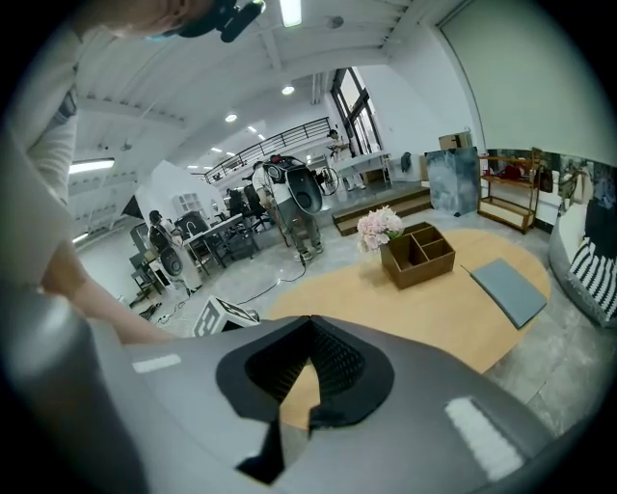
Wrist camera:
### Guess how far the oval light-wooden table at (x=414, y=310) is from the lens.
Roughly 30.9cm from the viewpoint.

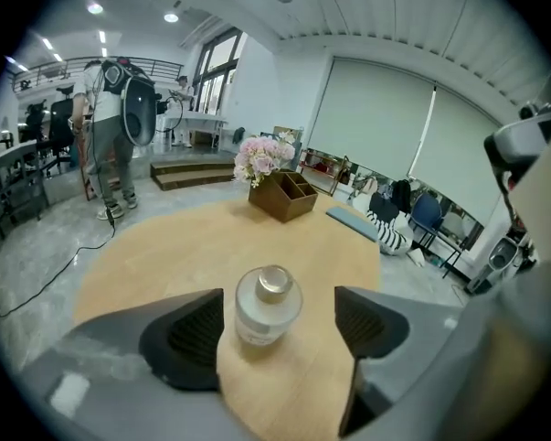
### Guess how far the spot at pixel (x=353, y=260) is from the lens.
Roughly 31.5cm from the viewpoint.

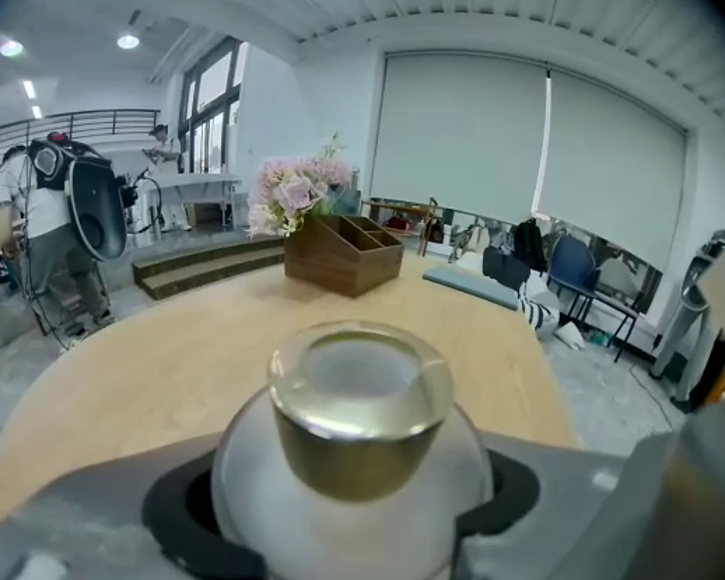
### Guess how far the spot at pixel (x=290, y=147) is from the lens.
Roughly 231.2cm from the viewpoint.

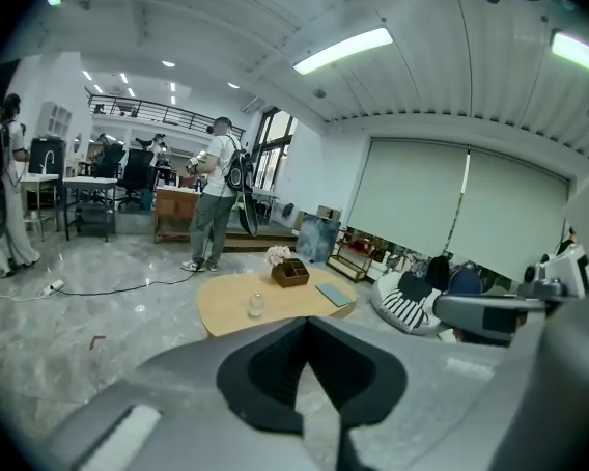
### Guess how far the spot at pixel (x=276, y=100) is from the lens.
Roughly 224.4cm from the viewpoint.

